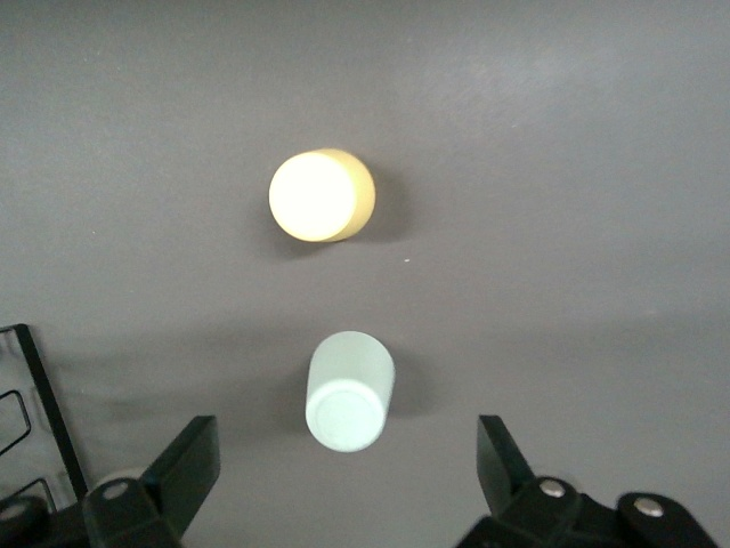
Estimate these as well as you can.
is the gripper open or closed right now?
it's open, with its two fingers spread well apart.
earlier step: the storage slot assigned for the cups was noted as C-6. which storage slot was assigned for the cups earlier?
the cups were assigned to slot C-6.
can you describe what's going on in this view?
two small cup-like objects sit apart on a plain grey surface, one pale yellow and one pale green. black gripper fingers poke in from the bottom corners, and part of a black wire frame shows at the left edge.
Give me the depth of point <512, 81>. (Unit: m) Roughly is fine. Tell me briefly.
Depth: 0.35 m.
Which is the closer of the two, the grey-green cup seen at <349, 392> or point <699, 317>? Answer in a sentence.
The grey-green cup seen at <349, 392> is nearer the lens.
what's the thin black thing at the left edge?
part of a black wire rack or frame
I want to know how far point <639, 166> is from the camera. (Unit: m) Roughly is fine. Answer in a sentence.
I'd say 0.36 m.
